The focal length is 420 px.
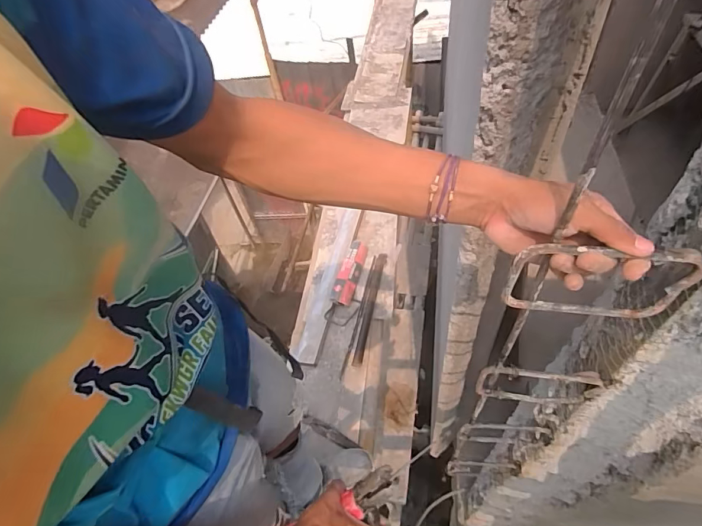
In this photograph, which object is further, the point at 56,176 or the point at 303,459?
the point at 303,459

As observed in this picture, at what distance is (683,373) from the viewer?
0.417 m

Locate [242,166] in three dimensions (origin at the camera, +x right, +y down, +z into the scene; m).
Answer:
(-0.090, -0.082, 0.371)

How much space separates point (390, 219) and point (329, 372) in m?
0.747

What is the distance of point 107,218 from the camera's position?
258 mm

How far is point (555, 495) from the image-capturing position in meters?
0.955

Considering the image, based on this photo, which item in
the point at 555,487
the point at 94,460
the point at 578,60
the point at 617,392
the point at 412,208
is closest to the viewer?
the point at 94,460

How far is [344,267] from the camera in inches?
65.36

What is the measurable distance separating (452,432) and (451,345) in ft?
3.436

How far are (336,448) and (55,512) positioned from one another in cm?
109.0

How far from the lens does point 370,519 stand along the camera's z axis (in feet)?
1.816

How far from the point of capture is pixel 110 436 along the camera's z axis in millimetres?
293

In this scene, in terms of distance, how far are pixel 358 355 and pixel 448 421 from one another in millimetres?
676

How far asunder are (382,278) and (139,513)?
4.278 feet

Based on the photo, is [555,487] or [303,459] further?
[303,459]

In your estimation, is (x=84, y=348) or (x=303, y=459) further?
(x=303, y=459)

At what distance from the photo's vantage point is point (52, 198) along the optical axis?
222 mm

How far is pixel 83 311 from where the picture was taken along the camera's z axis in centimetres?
24.9

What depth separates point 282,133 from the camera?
0.356 m

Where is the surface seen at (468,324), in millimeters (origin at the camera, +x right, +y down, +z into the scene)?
(314, 162, 1093)

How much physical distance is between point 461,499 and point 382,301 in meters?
1.012

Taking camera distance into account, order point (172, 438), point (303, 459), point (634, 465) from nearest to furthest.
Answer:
1. point (172, 438)
2. point (634, 465)
3. point (303, 459)

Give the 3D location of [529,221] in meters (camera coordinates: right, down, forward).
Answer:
(0.143, -0.033, 0.324)
